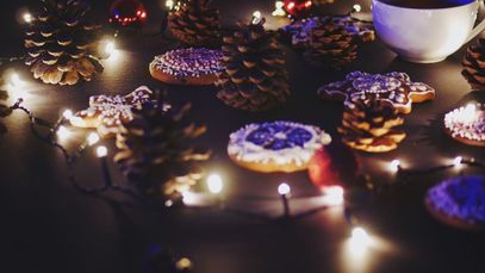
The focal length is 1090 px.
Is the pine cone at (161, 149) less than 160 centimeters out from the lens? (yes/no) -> Yes.
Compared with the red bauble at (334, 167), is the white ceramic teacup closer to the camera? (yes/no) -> No.
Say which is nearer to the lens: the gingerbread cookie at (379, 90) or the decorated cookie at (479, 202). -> The decorated cookie.
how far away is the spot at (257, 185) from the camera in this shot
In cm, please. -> Approximately 79.5 centimeters.
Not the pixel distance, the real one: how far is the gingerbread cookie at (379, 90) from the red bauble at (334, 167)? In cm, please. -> Approximately 14.7 centimeters.
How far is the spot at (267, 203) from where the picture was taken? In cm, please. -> Approximately 77.4 centimeters.
